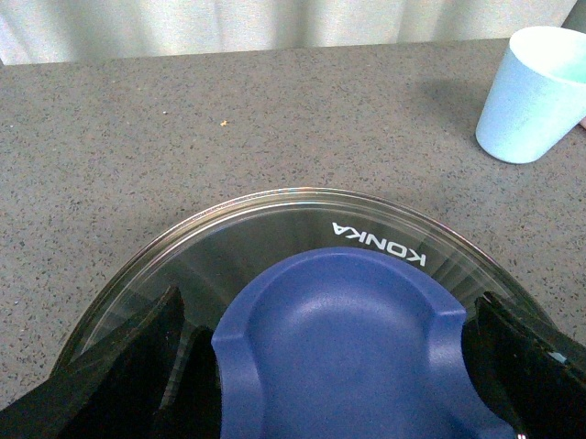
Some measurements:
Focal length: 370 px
**Question:** The cup @ (536, 93) or the spot at (342, 278), farther from camera?
**Answer:** The cup @ (536, 93).

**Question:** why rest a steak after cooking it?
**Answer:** so it keeps more of its juices

**Question:** Is it the case that the spot at (413, 336) is closer to the camera than the spot at (300, 202)? Reply YES or NO.
**Answer:** YES.

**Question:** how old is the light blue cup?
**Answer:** can't tell from a photo

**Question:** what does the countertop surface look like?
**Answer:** It's grey-brown with fine dark and light speckles all over.

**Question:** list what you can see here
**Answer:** A dark round pan-like item, a blue cylindrical object, a light blue cup, black gripper fingers and a speckled counter.

